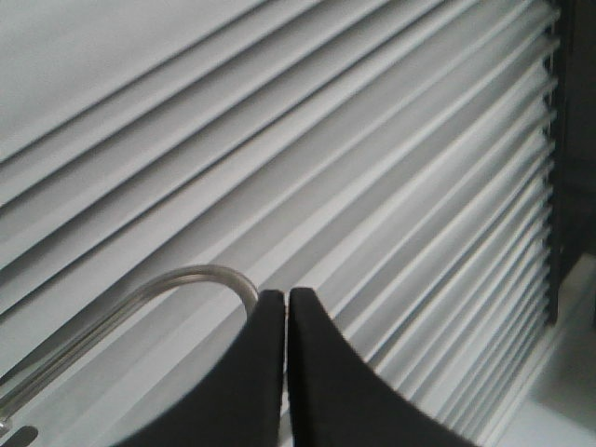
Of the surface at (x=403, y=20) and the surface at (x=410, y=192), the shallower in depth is the surface at (x=403, y=20).
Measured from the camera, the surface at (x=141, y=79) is 65.3 cm away.
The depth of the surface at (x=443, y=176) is 121.2 cm.
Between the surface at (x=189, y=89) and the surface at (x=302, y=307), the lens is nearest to the surface at (x=302, y=307).
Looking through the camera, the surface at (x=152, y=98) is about 65.9 cm away.
